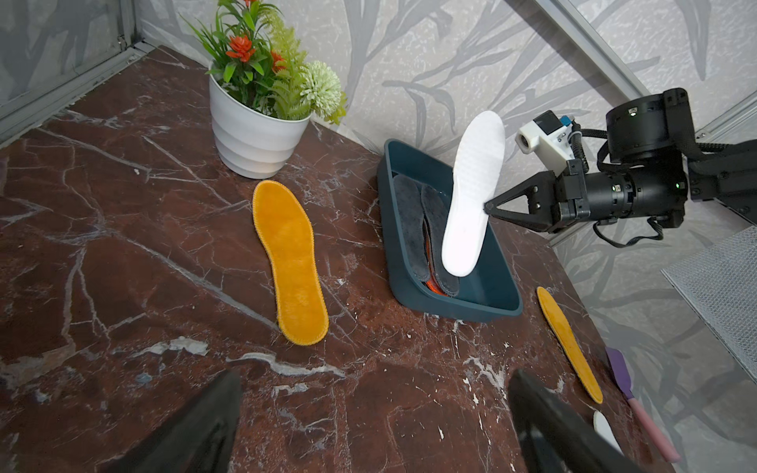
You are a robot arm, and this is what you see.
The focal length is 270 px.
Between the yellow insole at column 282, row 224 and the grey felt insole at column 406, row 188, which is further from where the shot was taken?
grey felt insole

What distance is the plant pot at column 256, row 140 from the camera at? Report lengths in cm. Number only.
34

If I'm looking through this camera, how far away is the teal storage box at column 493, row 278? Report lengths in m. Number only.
0.51

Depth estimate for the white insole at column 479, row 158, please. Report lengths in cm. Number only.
37

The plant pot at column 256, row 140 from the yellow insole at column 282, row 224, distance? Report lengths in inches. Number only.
4

